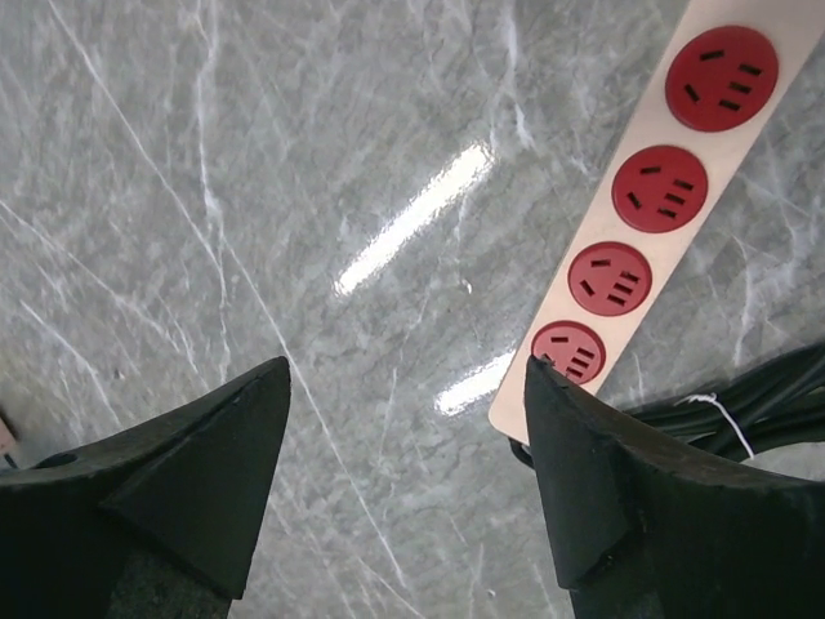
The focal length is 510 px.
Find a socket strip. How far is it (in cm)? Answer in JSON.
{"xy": [792, 25], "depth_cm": 17.5}
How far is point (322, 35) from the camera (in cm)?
26.8
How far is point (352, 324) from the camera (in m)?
0.341
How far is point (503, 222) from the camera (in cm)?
27.3
